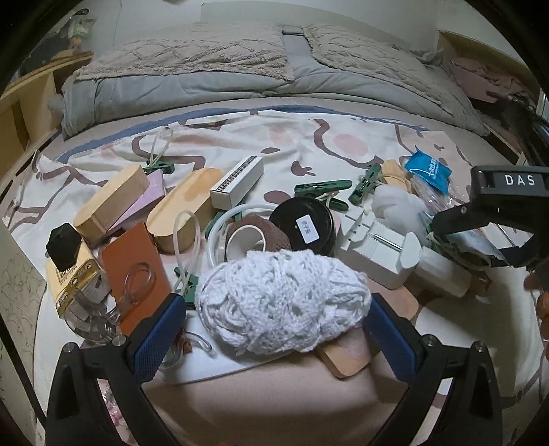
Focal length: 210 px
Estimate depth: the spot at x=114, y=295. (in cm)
11.0 centimetres
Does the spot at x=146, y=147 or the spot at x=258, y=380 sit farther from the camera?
the spot at x=146, y=147
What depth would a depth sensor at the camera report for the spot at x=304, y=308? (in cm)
8.5 centimetres
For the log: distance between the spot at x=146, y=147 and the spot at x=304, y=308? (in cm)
28.3 centimetres
